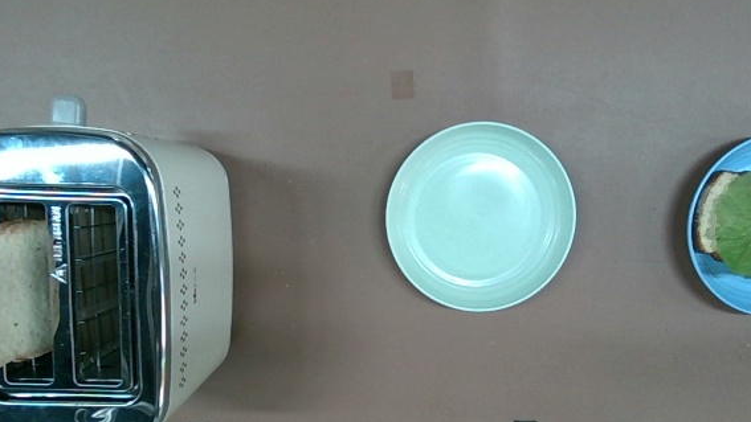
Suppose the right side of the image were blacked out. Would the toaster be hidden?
No.

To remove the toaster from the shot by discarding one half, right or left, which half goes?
Left.

